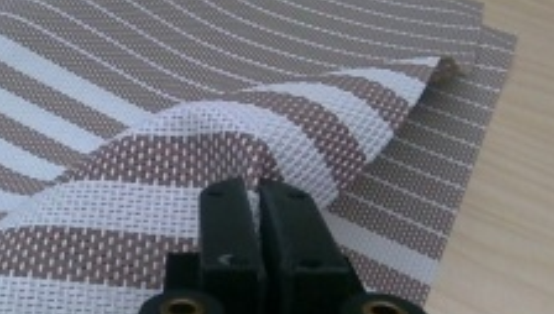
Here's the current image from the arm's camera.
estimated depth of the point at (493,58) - 0.287 m.
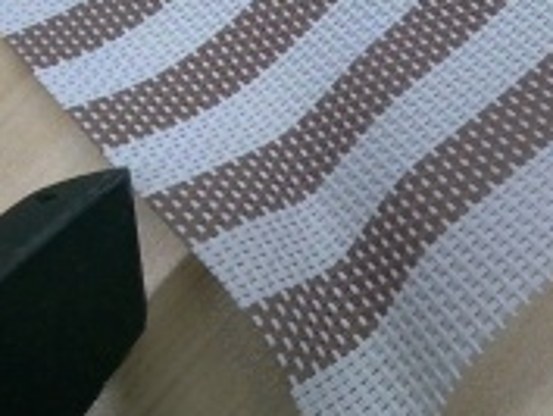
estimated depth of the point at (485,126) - 0.096 m.
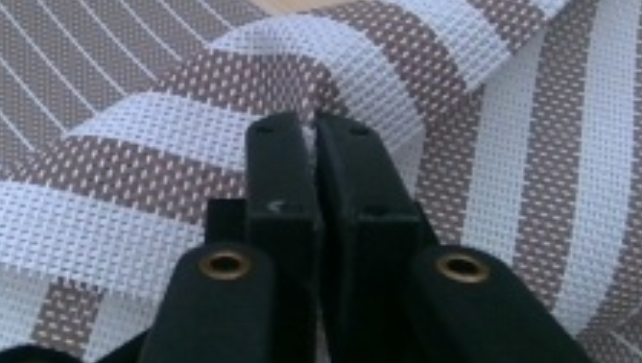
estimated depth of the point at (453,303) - 0.066 m.
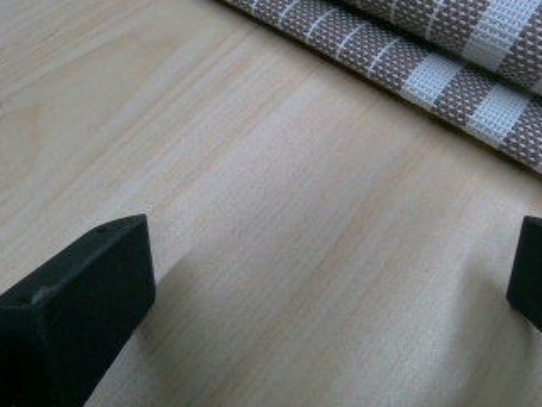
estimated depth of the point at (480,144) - 0.115 m.
